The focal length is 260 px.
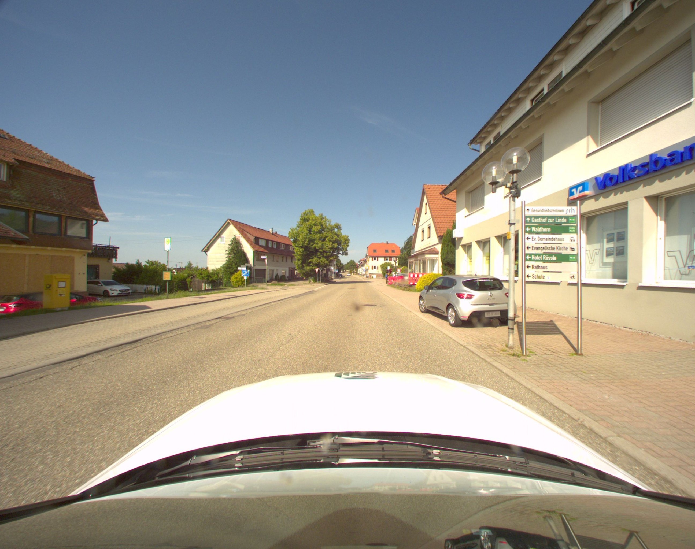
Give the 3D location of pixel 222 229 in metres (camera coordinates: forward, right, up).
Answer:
(45.49, -22.79, 7.49)

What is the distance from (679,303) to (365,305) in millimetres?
9692

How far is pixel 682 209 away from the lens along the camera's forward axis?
5.64 metres

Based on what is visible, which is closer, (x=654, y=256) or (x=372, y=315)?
(x=654, y=256)

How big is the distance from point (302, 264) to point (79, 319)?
3570cm

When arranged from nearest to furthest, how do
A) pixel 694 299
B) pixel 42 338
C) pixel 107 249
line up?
pixel 694 299, pixel 42 338, pixel 107 249

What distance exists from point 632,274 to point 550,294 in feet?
8.47

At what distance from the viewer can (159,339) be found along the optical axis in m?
6.41

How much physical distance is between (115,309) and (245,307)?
188 inches

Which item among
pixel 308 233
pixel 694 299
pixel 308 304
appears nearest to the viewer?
pixel 694 299

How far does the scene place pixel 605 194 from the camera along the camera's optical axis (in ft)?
22.0

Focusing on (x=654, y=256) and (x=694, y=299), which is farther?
(x=654, y=256)

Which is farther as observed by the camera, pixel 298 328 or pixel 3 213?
pixel 3 213

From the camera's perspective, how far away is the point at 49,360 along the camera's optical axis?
4831 mm

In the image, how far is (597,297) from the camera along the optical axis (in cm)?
696

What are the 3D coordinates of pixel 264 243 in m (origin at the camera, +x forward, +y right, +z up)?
(48.82, -16.48, 5.53)

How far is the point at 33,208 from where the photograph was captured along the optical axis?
17.6 meters

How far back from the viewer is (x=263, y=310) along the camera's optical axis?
11.7m

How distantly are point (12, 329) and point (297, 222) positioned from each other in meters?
39.9

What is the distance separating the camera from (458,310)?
6.95 metres

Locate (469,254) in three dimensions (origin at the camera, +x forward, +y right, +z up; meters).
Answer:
(15.84, 7.11, 1.13)

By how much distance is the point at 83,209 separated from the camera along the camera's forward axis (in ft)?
68.0

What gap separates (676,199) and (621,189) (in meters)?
0.95
